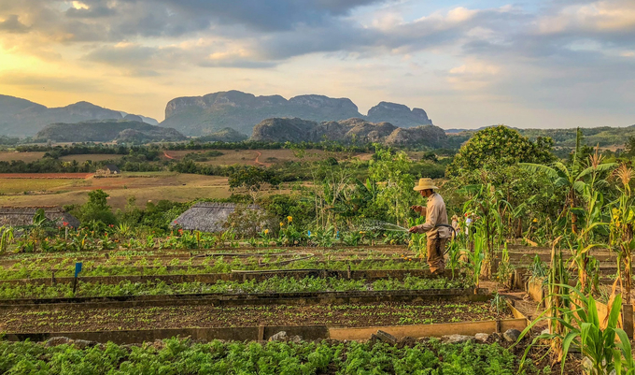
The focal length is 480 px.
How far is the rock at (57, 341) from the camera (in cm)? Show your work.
Edges: (45, 345), (72, 340)
Real size ≈ 25.1 cm
Size in the image = √((72 - 45)² + (345 - 340)²) = 27 px
Distance from the camera = focal length × real size / size in the image = 480 × 25.1 / 27 = 446.2 cm
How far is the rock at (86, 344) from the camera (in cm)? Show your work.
Edges: (73, 341), (97, 343)
Real size ≈ 21.5 cm
Size in the image = √((97 - 73)² + (343 - 341)²) = 24 px
Distance from the camera = focal length × real size / size in the image = 480 × 21.5 / 24 = 430.0 cm
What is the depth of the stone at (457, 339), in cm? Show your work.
Edges: (441, 338), (474, 338)
Real size ≈ 29.7 cm
Size in the image = 474 - 441 = 33 px
Distance from the camera = focal length × real size / size in the image = 480 × 29.7 / 33 = 432.0 cm
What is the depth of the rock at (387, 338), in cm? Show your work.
Edges: (376, 333), (396, 342)
Real size ≈ 20.1 cm
Size in the image = √((396 - 376)² + (342 - 333)²) = 22 px
Distance from the camera = focal length × real size / size in the image = 480 × 20.1 / 22 = 438.5 cm
